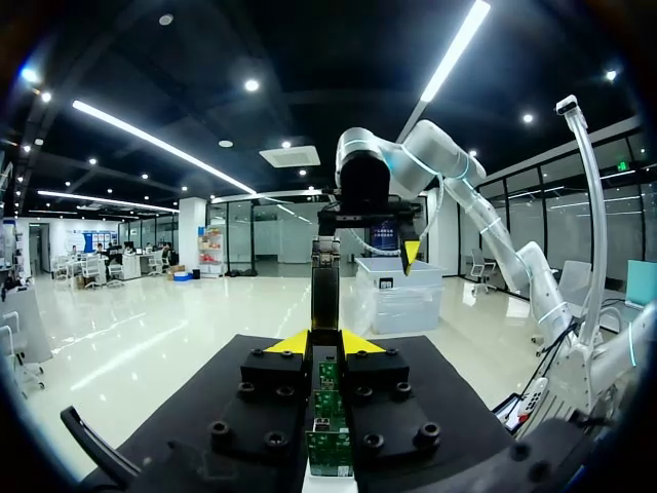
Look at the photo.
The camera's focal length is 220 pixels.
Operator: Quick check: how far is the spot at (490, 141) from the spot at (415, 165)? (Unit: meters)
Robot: 3.68 metres.
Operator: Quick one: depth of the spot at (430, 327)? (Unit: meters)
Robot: 2.26 metres.
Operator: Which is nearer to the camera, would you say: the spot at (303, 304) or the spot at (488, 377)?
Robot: The spot at (488, 377).
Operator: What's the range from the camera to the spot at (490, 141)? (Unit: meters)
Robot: 2.54 metres.
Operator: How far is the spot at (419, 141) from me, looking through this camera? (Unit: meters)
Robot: 0.37 metres.
